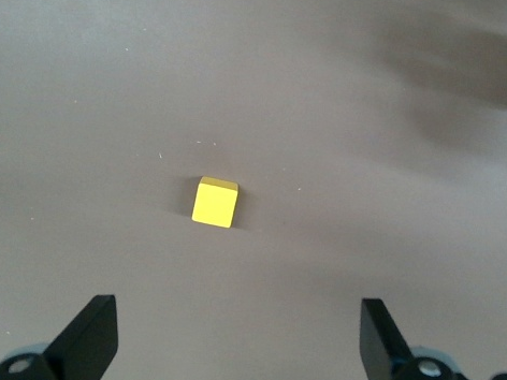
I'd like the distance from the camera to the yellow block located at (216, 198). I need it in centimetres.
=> Roughly 52.0 cm.
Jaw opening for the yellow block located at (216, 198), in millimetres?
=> The yellow block located at (216, 198): about 49 mm.
